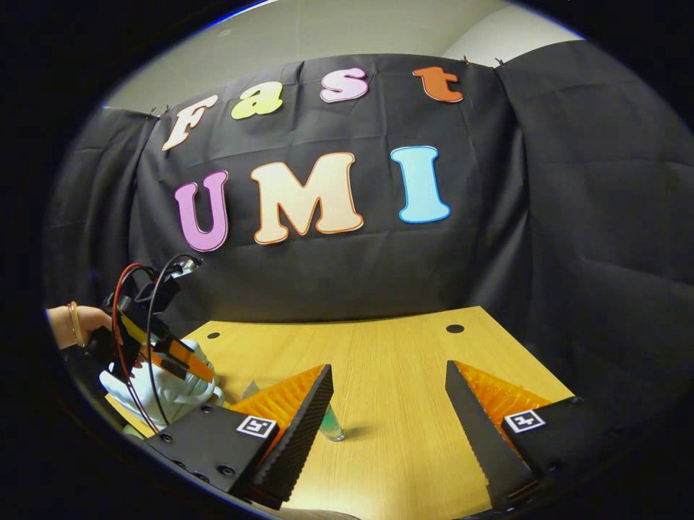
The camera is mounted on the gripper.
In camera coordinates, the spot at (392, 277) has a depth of 29.1 inches.
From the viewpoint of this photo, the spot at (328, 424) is 10.1 inches away.
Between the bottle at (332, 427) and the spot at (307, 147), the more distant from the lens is the spot at (307, 147).
